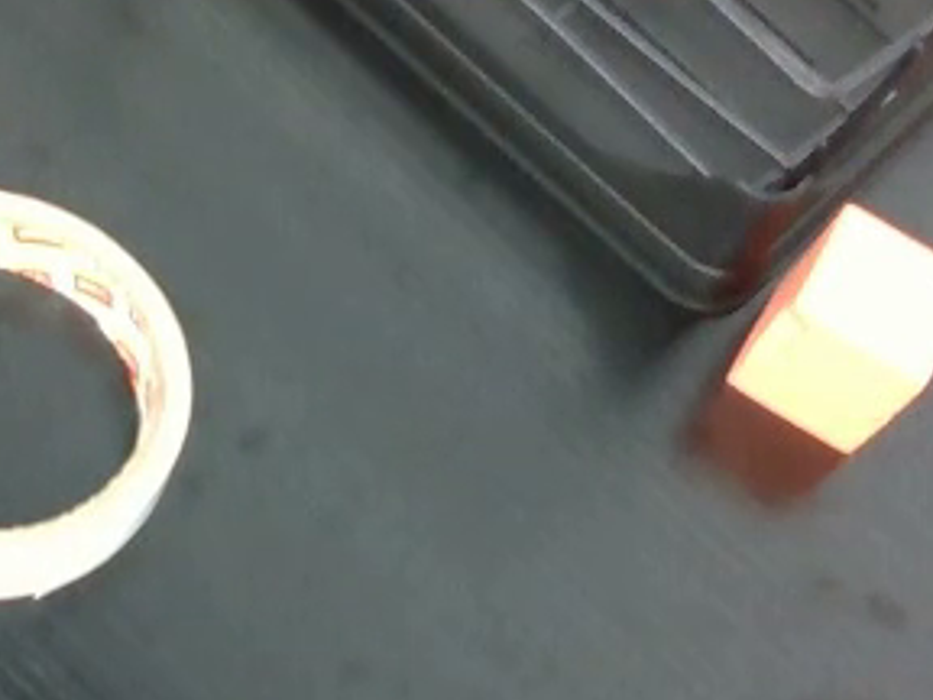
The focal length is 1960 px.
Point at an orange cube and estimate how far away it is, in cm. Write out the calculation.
Pixel: (847, 325)
Endpoints: (794, 430), (909, 238)
Size in the image = √((909 − 794)² + (430 − 238)²) = 224 px
Actual size ≈ 5.2 cm
Depth = focal length × actual size / size in the image = 1960 × 5.2 / 224 = 45.5 cm
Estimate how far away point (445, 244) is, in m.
0.485
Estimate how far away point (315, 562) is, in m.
0.445
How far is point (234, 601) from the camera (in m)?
0.437
